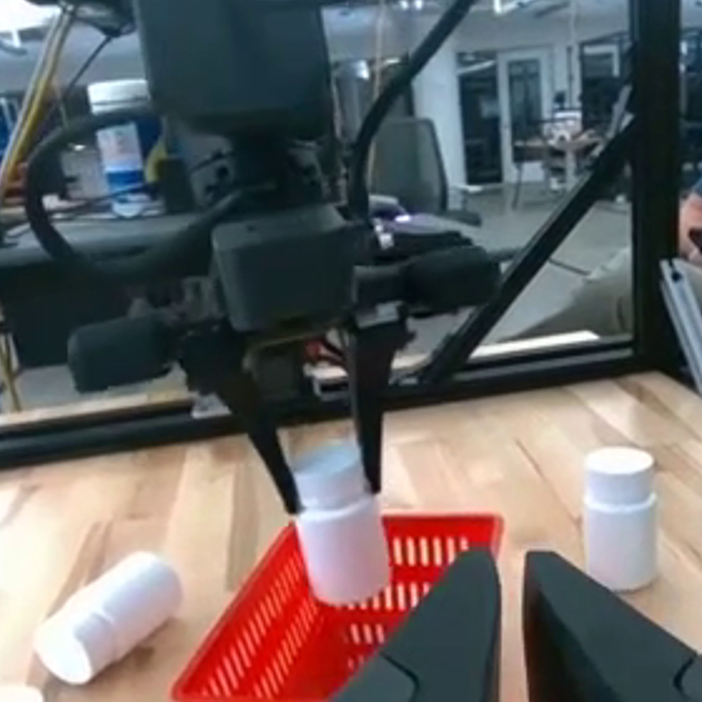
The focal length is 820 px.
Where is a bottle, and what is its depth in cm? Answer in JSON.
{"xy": [337, 530], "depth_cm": 36.1}
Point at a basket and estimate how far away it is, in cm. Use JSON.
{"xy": [317, 630], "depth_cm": 41.5}
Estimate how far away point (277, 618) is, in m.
0.389
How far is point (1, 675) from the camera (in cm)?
43.7
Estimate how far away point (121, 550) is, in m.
0.552
